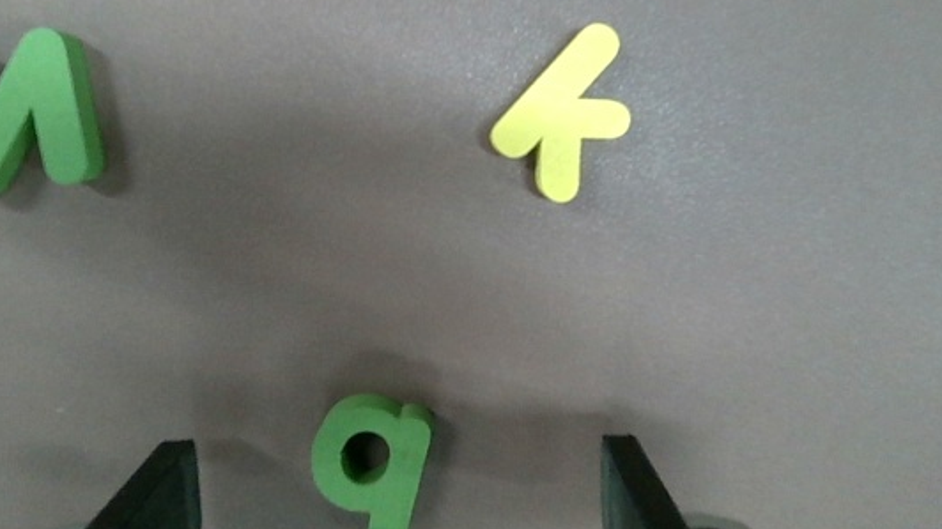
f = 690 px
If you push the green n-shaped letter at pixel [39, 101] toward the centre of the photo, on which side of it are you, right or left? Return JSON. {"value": "left"}
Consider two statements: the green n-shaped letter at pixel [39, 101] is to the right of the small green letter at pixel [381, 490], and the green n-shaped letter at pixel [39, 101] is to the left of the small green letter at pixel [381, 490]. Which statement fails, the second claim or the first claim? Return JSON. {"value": "the first claim"}
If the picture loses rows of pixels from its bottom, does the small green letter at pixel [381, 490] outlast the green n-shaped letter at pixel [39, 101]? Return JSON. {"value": "no"}
